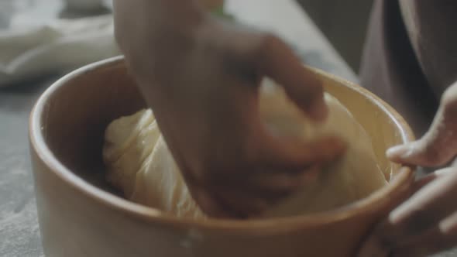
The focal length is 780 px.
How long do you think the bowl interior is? Around 250 millimetres
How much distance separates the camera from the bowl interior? Around 578 millimetres
